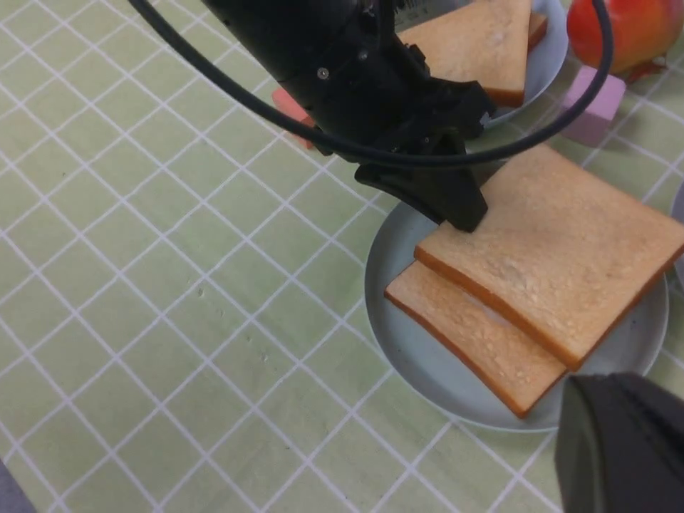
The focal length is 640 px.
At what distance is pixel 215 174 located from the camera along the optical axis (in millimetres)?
501

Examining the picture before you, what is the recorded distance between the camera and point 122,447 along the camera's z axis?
0.411 metres

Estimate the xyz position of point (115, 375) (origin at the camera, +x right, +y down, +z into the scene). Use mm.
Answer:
(-152, 80, 434)

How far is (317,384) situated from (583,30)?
30.9 centimetres

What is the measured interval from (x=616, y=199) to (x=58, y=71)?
47.0cm

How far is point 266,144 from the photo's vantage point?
50.9cm

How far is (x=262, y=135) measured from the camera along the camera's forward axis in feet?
1.684

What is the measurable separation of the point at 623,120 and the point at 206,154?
0.318 meters

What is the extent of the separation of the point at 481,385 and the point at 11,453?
0.304 meters

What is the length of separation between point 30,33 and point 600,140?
0.504 metres

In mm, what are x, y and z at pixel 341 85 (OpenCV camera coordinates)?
(0, -83, 316)

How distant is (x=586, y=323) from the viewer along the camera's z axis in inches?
14.48

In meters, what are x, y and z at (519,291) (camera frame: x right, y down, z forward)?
(0.105, 0.020, 0.381)

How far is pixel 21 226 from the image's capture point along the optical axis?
500 mm

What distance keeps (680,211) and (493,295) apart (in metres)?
0.153

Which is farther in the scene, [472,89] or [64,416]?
[64,416]

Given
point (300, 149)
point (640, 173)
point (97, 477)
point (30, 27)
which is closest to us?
point (97, 477)

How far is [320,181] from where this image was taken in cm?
48.7

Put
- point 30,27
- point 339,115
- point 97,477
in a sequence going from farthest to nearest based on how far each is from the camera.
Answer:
point 30,27
point 97,477
point 339,115

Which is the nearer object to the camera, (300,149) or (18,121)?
(300,149)

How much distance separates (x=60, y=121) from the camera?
54.6 centimetres

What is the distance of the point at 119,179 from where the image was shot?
20.11 inches
